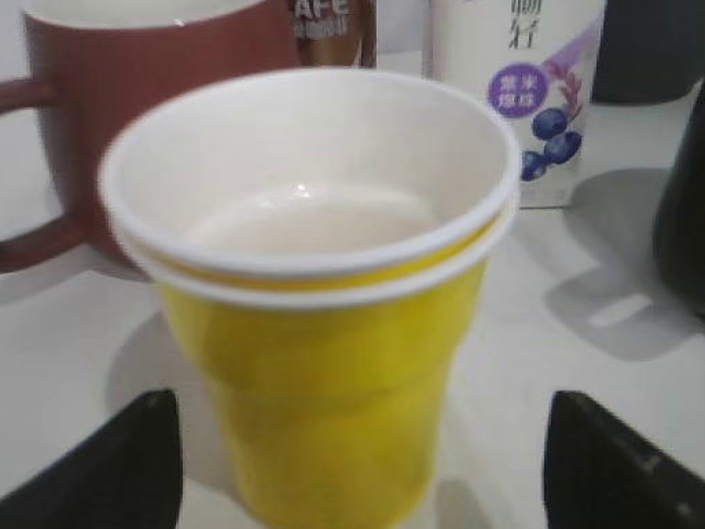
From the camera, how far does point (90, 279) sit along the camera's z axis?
0.223 m

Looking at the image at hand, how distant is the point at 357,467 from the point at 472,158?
0.062 metres

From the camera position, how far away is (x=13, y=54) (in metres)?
0.345

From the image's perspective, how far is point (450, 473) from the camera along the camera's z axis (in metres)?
0.159

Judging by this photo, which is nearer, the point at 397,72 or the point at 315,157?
the point at 315,157

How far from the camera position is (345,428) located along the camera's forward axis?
0.119 meters

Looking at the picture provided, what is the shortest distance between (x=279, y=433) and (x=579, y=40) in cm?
16.4

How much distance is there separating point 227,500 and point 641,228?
0.169 meters

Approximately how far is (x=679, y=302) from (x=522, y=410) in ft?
0.220

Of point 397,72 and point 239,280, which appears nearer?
point 239,280

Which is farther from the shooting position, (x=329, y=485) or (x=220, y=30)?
(x=220, y=30)

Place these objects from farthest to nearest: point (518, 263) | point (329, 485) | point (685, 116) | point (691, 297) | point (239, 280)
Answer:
point (685, 116), point (518, 263), point (691, 297), point (329, 485), point (239, 280)

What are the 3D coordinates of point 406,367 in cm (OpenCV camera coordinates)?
(0.9, 1.7, 11.1)

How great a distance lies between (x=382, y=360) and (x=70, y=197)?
14.5cm

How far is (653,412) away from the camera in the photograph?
17.1 centimetres

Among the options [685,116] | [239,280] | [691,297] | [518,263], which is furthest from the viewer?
[685,116]

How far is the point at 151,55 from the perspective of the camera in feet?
0.588

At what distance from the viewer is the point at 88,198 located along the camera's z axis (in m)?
0.208

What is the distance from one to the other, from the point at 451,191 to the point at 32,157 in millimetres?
231

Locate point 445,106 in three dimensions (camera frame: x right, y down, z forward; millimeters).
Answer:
(18, -31, 133)

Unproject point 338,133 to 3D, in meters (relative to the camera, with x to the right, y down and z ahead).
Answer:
(-0.003, -0.028, 0.145)

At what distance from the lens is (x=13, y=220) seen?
0.256 m

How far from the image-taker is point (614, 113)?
0.319m
